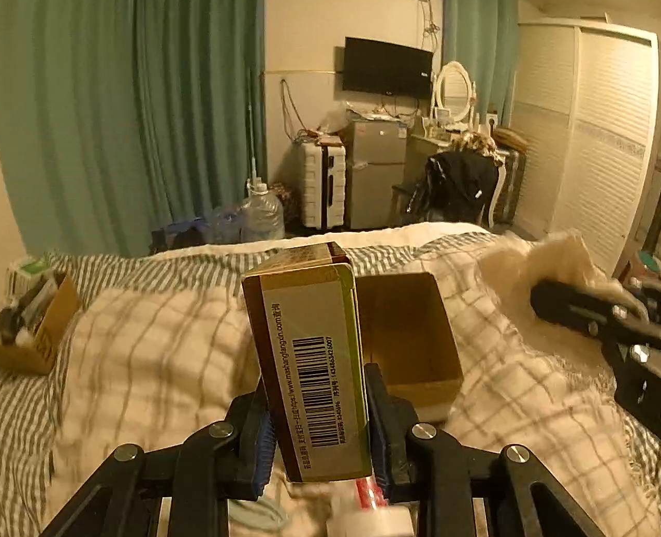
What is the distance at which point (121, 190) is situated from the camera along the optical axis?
1357 millimetres

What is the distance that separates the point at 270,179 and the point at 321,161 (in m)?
0.504

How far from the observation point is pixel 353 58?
1753 mm

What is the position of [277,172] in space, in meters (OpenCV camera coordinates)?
(-0.360, -0.660, 2.091)

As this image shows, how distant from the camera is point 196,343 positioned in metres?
0.371

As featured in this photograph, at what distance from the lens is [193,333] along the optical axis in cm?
38.3

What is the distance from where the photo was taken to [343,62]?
1764 mm

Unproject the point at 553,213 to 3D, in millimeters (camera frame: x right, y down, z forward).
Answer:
(1699, -448, 1968)

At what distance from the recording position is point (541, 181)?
201.7cm

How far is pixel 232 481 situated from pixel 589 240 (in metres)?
2.474

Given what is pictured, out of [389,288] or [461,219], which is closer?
[389,288]

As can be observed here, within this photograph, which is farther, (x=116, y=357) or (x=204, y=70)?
(x=204, y=70)

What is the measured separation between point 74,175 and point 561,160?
285.6 cm

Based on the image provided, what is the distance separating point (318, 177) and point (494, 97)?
5.482 ft

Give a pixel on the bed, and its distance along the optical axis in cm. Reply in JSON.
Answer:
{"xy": [151, 345], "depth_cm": 32.9}

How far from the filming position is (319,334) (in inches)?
3.27

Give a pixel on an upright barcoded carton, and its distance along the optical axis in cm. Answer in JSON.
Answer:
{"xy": [309, 370], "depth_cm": 8.4}

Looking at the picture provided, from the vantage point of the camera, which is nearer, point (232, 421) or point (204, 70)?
point (232, 421)

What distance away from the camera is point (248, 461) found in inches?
2.52
